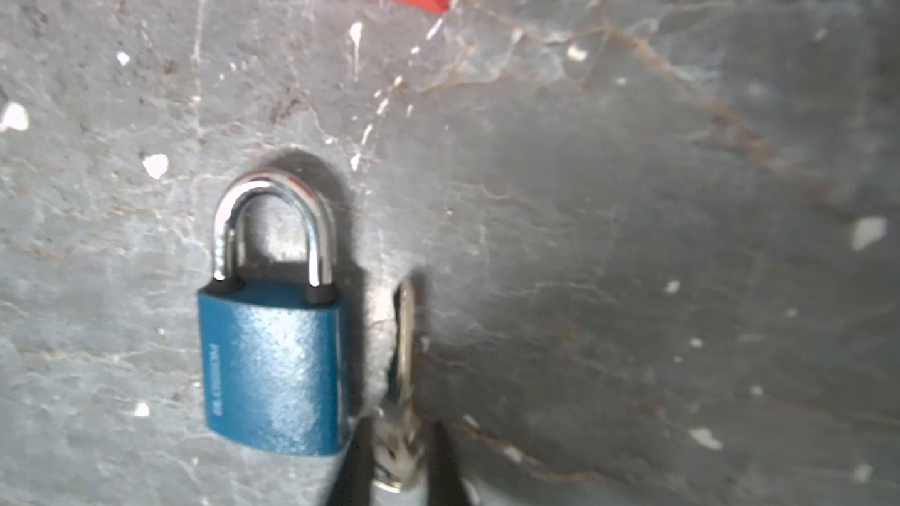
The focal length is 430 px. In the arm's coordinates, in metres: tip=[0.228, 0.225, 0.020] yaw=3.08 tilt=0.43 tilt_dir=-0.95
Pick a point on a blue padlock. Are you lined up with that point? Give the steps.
Blue padlock: at (273, 368)
Spot straight below the gripper: (408, 405)
Offset right in the picture ≈ -0.029 m
Offset up in the picture ≈ 0.013 m
Picture right, in the arm's axes = (cos(yaw), sin(yaw)) = (cos(3.08), sin(3.08)) = (-0.998, 0.062)
Picture up, in the arm's axes = (-sin(yaw), cos(yaw)) = (-0.062, -0.998)
Move = offset right × picture right + offset up × picture up = -0.029 × (-0.998, 0.062) + 0.013 × (-0.062, -0.998) = (0.028, -0.015) m
Goal = tip + move = (0.228, 0.225) + (0.028, -0.015) = (0.256, 0.210) m
Distance to move = √(0.028² + (-0.015)²) = 0.032 m
Lined up (within 0.02 m)? 0.032 ≥ 0.02, so no
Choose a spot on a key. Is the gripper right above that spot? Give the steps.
Key: at (404, 330)
Spot straight below the gripper: (408, 405)
Offset right in the picture ≈ 0.000 m
Offset up in the picture ≈ 0.021 m
Picture right, in the arm's axes = (cos(yaw), sin(yaw)) = (cos(3.08), sin(3.08)) = (-0.998, 0.062)
Picture up, in the arm's axes = (-sin(yaw), cos(yaw)) = (-0.062, -0.998)
Move = offset right × picture right + offset up × picture up = 0.000 × (-0.998, 0.062) + 0.021 × (-0.062, -0.998) = (-0.001, -0.021) m
Goal = tip + move = (0.228, 0.225) + (-0.001, -0.021) = (0.227, 0.204) m
Distance to move = √((-0.001)² + (-0.021)²) = 0.021 m
Lined up (within 0.02 m)? 0.021 ≥ 0.02, so no
